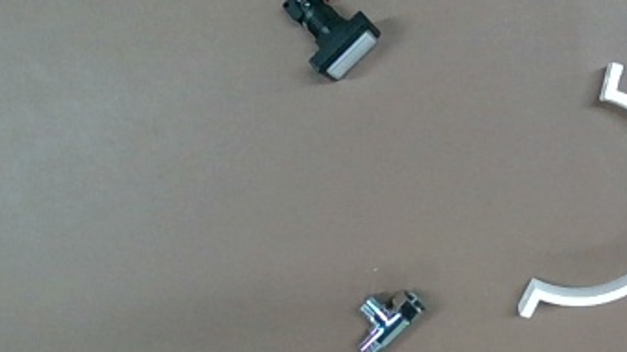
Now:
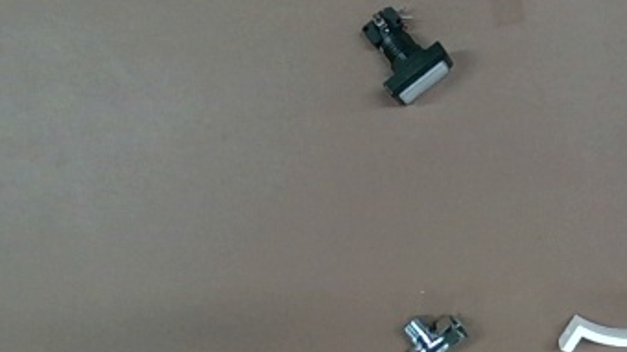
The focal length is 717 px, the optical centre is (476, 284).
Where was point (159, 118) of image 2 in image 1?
[87, 118]
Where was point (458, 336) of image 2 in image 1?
[415, 311]
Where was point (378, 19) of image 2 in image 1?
out of view
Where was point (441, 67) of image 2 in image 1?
[367, 37]
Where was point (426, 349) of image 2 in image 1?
[385, 327]
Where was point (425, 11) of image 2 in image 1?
out of view
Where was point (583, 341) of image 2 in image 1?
[542, 304]
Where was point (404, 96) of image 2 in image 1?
[333, 71]
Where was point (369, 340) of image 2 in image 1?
[327, 323]
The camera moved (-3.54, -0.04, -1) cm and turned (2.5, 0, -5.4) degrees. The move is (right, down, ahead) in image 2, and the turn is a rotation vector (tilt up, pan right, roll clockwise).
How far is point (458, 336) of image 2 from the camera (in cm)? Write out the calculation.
Same point in image 1: (415, 311)
Lens distortion: small
Without the rotation = (415, 311) rotated by (-2.5, 0, 5.4) degrees = (411, 336)
Parallax in x = 411 - 458 = -47 px
Pixels from centre = 411 - 476 = -65 px
Depth = (focal length * move right - pixels from centre * move ahead) / parallax = (717 * (-3.54) - (-65) * (-1)) / (-47) = (-2538.18 - 65) / (-47) = -2603.18 / (-47) = 55.4 cm
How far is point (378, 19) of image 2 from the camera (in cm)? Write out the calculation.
Same point in image 1: out of view, so can't triangulate
Estimated depth ≈ 51.2 cm
